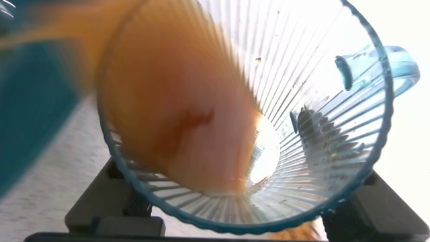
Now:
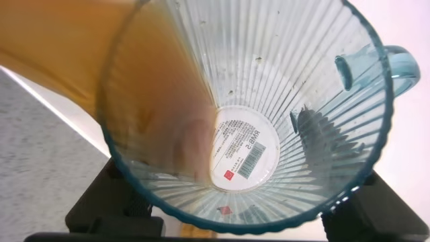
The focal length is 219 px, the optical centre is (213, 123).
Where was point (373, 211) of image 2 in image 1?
on the gripper
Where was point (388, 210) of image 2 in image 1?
on the gripper
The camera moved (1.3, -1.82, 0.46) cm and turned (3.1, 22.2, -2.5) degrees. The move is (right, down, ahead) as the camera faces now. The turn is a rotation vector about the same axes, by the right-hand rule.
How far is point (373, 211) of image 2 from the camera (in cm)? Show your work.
Match in image 1: it moves with the camera, so can't triangulate
Depth by eye ≈ 6.9 cm
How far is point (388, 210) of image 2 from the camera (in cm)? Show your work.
Match in image 1: it moves with the camera, so can't triangulate
Depth by eye ≈ 6.8 cm
